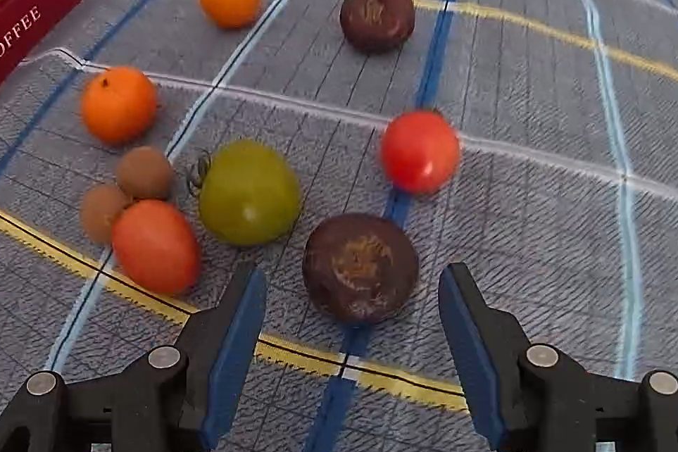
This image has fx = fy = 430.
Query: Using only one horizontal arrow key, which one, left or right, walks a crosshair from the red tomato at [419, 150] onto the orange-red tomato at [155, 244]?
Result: left
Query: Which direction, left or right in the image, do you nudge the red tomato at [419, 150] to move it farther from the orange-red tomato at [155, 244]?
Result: right
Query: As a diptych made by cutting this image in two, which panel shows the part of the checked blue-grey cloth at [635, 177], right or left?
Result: right
